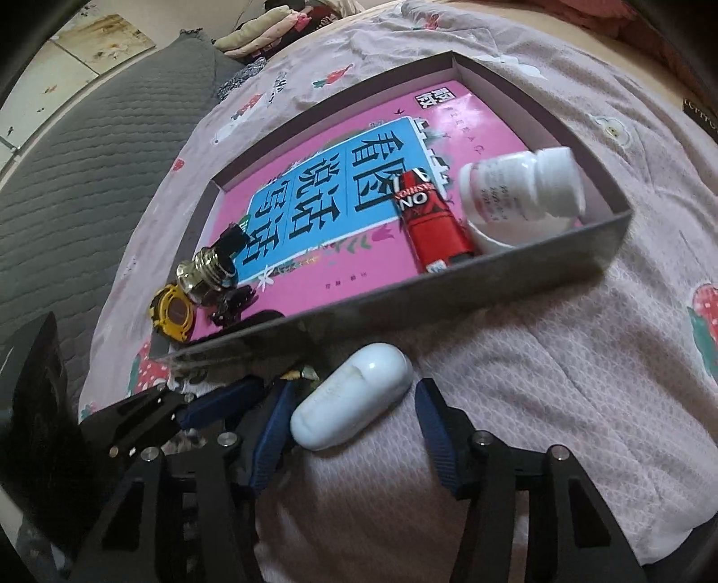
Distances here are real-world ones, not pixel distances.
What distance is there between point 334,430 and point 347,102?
0.881 feet

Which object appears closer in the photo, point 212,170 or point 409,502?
point 409,502

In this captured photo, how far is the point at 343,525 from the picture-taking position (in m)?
0.101

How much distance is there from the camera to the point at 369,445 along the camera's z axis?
11.4 cm

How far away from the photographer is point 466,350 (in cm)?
10.8

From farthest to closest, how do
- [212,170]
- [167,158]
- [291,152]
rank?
1. [167,158]
2. [212,170]
3. [291,152]

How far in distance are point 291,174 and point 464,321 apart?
200 mm

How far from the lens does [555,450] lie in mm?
62

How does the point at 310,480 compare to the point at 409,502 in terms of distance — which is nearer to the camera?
the point at 409,502

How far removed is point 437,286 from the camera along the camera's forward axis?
0.088 metres

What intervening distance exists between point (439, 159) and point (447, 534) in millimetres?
193

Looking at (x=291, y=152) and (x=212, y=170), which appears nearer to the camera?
(x=291, y=152)

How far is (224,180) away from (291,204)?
15.5 centimetres

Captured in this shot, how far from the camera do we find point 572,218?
67 mm

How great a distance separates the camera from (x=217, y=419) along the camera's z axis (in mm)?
140

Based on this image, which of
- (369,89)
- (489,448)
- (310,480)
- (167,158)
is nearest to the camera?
(489,448)

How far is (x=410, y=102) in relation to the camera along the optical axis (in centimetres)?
18.4

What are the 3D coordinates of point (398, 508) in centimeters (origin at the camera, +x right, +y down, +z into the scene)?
(1.8, 8.2, 9.4)

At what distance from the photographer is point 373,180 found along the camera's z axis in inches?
6.36

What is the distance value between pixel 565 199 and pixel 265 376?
17.1 centimetres

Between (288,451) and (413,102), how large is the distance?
274mm

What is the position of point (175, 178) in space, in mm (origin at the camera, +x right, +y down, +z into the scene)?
(-426, -318, 486)

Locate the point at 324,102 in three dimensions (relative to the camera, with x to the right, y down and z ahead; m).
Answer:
(-0.031, -0.203, 0.205)
